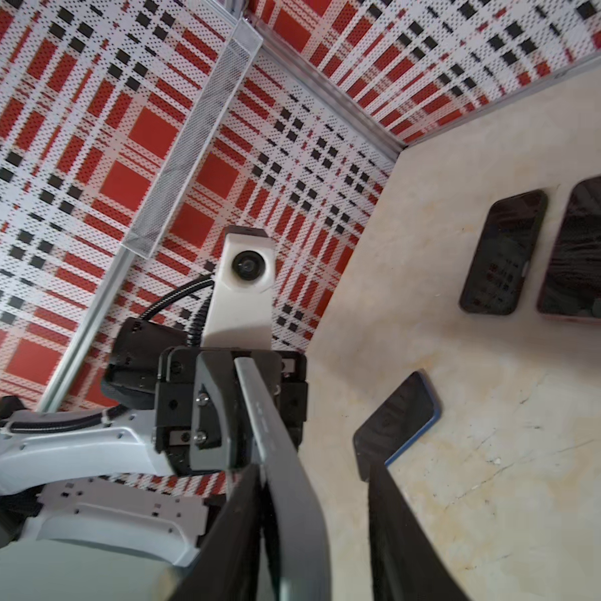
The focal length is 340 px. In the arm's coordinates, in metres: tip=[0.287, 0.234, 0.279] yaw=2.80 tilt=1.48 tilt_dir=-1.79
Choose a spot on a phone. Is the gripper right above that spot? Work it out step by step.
Phone: pixel (513, 222)
Where the gripper would land: right of the picture
Offset right in the picture ≈ 0.091 m (measured parallel to the ground, though from here the point appears left of the landing spot)
Offset up in the picture ≈ 0.334 m
Picture right, in the arm's axes = (cos(yaw), sin(yaw)) = (cos(2.80), sin(2.80)) = (-0.942, 0.335)
Picture up, in the arm's axes = (-sin(yaw), cos(yaw)) = (-0.335, -0.942)
Move = offset right × picture right + offset up × picture up = 0.091 × (-0.942, 0.335) + 0.334 × (-0.335, -0.942) = (-0.198, -0.284) m
Goal = tip + move = (0.287, 0.234) + (-0.198, -0.284) = (0.089, -0.050) m
Distance to move = √((-0.198)² + (-0.284)²) = 0.346 m
Lined up (within 0.02 m)? 0.346 ≥ 0.02, so no
